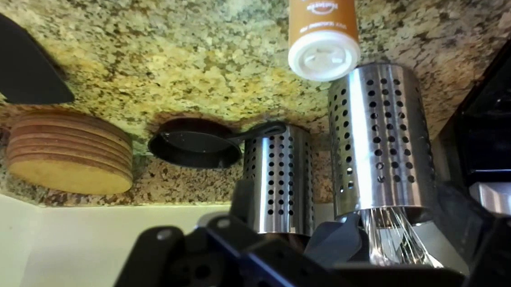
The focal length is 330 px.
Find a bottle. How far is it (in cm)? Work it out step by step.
Location: (324, 44)
Opposite edges: (289, 40), (358, 40)
Span in the image = 358 - 289 = 69 px
Actual span ≈ 4.7 cm
Depth = focal length * actual span / span in the image = 330 * 4.7 / 69 = 22.5 cm
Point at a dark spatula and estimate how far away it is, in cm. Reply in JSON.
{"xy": [26, 79], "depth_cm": 41.0}
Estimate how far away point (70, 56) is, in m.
0.399
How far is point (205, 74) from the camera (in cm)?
43.0
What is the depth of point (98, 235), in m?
0.643
